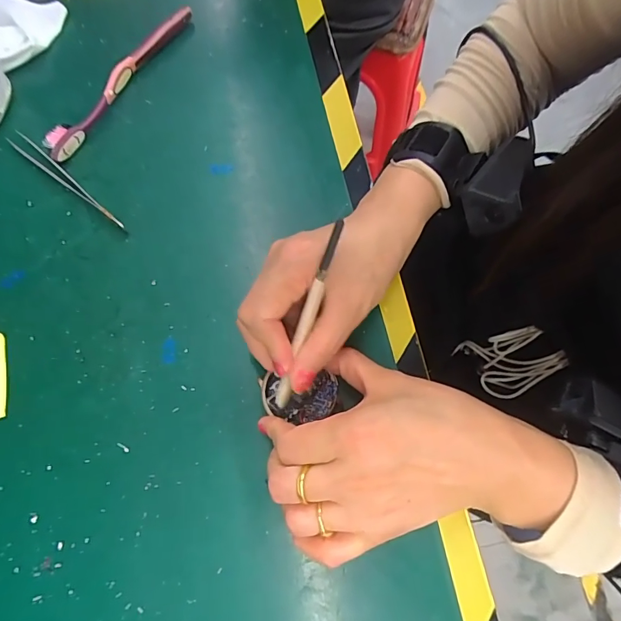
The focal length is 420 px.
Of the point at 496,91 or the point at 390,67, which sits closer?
the point at 496,91

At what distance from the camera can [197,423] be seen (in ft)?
0.825

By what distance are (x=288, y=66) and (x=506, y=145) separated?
0.628ft

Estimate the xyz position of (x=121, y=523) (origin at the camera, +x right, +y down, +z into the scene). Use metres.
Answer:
(-0.103, 0.117, 0.232)

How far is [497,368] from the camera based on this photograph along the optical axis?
364mm

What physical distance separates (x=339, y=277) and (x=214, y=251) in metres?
0.110

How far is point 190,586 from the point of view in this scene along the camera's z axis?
22.1 cm

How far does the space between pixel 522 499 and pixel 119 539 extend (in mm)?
210

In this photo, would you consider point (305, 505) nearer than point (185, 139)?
Yes

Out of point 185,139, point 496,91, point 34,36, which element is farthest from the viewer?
point 34,36

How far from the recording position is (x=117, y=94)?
1.105 ft

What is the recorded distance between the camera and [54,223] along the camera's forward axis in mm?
299

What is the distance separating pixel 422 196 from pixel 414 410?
0.426 feet

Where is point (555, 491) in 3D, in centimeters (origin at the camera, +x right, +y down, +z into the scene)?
(11.8, 8.7, 20.3)

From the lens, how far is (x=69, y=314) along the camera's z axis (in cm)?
27.6

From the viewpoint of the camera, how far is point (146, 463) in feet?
0.797

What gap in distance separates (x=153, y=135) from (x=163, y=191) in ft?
0.160

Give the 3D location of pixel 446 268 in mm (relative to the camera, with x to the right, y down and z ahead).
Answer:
(130, -41, 405)

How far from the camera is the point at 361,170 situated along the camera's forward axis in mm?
324

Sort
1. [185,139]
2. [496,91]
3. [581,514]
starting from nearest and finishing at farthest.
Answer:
[581,514]
[496,91]
[185,139]

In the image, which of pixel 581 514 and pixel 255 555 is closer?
pixel 581 514

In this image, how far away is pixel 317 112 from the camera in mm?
336

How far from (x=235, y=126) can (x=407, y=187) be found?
0.156m
